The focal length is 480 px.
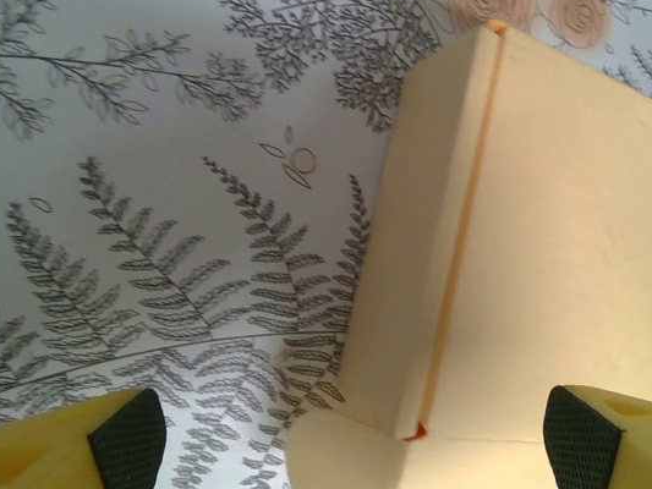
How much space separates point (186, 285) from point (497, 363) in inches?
3.31

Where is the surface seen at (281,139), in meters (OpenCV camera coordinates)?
(-0.013, -0.030, 0.137)

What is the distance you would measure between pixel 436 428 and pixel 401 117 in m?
0.088

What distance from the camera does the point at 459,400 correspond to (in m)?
0.115

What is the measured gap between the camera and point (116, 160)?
0.122 meters

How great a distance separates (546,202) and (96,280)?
0.386 feet

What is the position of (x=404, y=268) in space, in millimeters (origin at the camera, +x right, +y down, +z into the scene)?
(21, 6, 124)

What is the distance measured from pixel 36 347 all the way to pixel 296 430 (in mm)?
74

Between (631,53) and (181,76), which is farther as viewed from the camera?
(631,53)

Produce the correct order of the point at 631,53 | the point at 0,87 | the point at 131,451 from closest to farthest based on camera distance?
1. the point at 131,451
2. the point at 0,87
3. the point at 631,53

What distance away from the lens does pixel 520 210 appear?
0.392 ft

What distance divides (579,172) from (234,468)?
127 millimetres

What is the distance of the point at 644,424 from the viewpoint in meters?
0.070

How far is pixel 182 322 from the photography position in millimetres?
131

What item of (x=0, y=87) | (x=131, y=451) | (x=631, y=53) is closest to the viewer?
(x=131, y=451)

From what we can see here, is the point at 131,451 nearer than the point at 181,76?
Yes

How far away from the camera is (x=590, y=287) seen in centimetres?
13.0

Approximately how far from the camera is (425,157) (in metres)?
0.125

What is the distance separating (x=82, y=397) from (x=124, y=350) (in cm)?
1.5

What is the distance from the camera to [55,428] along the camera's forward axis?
0.251ft

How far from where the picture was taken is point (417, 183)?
4.96 inches

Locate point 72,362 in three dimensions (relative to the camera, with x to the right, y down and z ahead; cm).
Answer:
(-6.4, 3.0, 12.2)

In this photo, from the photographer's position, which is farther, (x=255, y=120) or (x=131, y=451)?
(x=255, y=120)
